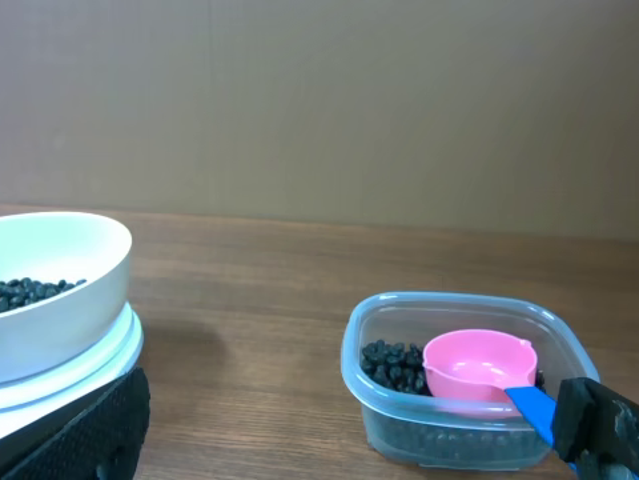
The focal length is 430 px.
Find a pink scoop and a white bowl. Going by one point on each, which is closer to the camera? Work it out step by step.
Pink scoop: at (479, 362), depth: about 31.0 cm
White bowl: at (53, 246), depth: about 37.7 cm
Compare the depths: 31.0 < 37.7
Closer: pink scoop
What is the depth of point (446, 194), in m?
0.619
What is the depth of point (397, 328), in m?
0.340
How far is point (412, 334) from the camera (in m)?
0.343
